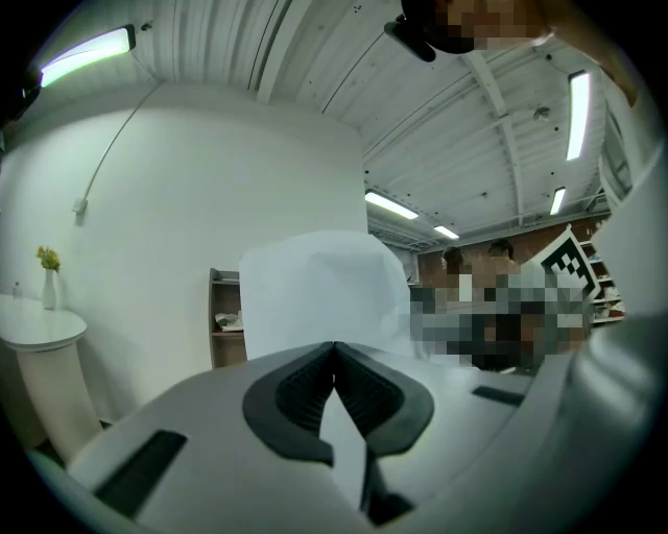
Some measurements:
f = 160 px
- Is the point at (351, 143) less than 2 feet out from the lens? True or false?
- false
- Quick one: depth of the point at (454, 204) (feet)?
- 8.7 feet
- Would the point at (249, 196) be more than 5 feet from the camera in this shot? True or false?
- false
- Is distance camera to the point at (414, 156) smaller than 4 feet? True or false?
- false
- I need the actual distance from the point at (414, 156) to the point at (351, 143), not the on-screen one. Give it in feet.
- 3.3 feet
